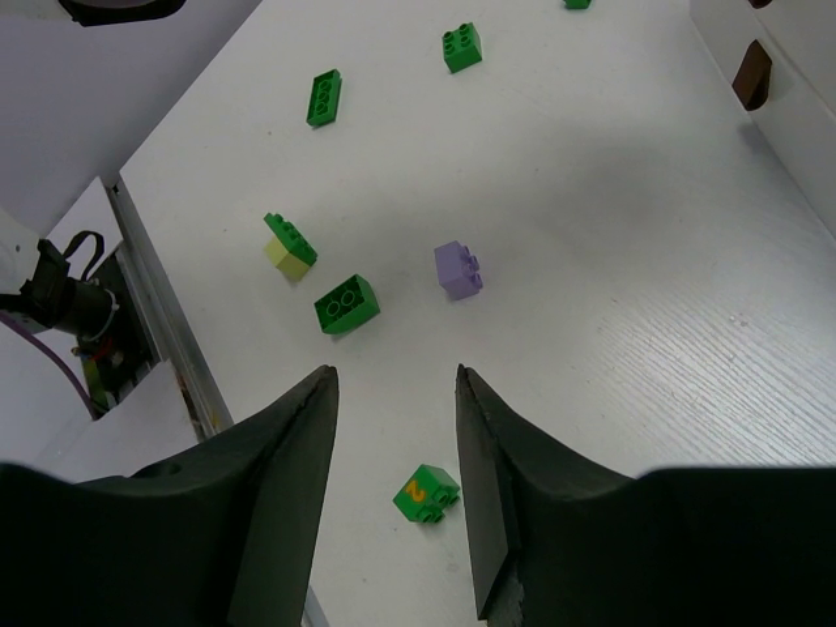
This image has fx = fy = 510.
1. If the photo is cropped starting at the upper edge, would the pale purple brick near column 457, row 267 be removed before the green lego near column 463, row 45?
no
2. If the next step is backing off from the green lego near column 463, row 45, which way, left or right in the camera image, should the gripper head?
left
3. Scanning the photo from top to bottom, which of the green lego near column 463, row 45 or the pale purple brick near column 457, row 267 would you reach last?
the pale purple brick
